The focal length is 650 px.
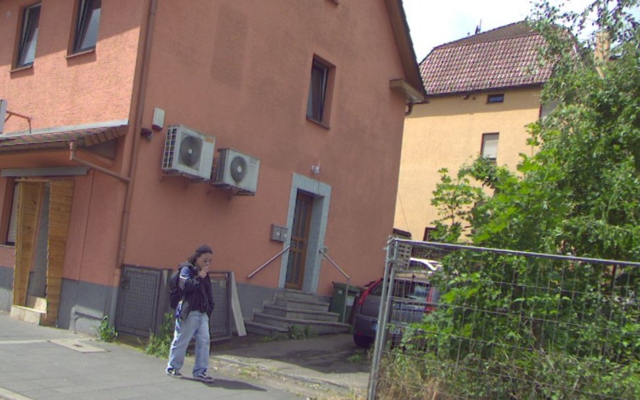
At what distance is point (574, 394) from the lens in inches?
253

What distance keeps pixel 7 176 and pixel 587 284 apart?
10407mm

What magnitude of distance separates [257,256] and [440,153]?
23933mm

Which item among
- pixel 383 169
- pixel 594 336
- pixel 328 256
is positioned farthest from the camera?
pixel 383 169

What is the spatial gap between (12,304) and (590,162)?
9974mm

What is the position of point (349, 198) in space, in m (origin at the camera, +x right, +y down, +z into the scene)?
(0.63, -0.02, 15.61)

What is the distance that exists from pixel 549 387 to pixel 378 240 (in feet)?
33.6

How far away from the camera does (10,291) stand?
11.9 meters

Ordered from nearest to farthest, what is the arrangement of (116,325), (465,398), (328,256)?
(465,398) < (116,325) < (328,256)

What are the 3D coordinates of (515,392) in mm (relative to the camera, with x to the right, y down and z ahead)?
(2069, 1992, 7184)

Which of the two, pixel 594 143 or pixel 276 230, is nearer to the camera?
pixel 594 143

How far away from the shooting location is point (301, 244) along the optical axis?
48.2ft

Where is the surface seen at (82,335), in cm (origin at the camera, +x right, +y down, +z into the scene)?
(-395, 215, 1024)

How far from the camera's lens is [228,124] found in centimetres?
1233

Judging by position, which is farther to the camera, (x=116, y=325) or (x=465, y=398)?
(x=116, y=325)

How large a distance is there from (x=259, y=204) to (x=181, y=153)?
8.85 feet

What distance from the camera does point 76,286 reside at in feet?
34.9

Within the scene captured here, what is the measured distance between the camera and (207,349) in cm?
790

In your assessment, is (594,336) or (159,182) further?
(159,182)

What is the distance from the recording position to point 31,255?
11559 millimetres

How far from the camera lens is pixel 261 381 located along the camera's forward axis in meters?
8.34

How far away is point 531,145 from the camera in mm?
7491

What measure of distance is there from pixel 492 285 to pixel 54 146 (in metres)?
6.98
